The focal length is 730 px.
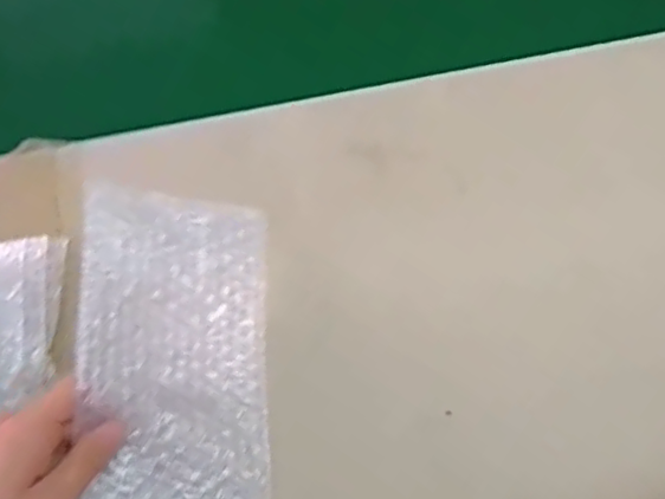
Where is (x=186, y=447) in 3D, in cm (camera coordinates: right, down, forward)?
(-8.6, 11.7, 42.6)

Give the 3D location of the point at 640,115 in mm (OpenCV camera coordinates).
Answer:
(238, -104, 569)

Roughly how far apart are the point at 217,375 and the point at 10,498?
0.140m

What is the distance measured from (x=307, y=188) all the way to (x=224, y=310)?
0.371 feet

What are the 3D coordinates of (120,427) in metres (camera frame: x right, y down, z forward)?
(-0.123, 0.103, 0.417)

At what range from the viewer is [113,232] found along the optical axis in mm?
434

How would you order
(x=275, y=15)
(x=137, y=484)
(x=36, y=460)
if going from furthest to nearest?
(x=275, y=15), (x=137, y=484), (x=36, y=460)

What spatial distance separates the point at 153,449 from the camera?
41.9 cm

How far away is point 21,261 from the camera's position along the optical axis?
1.520ft

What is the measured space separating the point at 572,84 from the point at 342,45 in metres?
0.212

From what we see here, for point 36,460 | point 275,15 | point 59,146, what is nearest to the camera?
point 36,460

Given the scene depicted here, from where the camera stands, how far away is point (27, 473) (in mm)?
372

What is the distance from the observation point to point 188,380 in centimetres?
44.9

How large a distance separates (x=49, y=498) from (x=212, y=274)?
0.540 feet

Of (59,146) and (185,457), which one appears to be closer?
(185,457)

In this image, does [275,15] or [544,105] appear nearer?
[544,105]

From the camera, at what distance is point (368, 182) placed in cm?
53.1

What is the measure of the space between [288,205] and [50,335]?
18.3 centimetres

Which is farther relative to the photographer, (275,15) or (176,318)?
(275,15)

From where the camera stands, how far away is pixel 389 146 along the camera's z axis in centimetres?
53.9

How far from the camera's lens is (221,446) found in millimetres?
439

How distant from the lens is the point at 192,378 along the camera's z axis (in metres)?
0.451

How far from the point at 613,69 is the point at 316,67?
25.4 centimetres
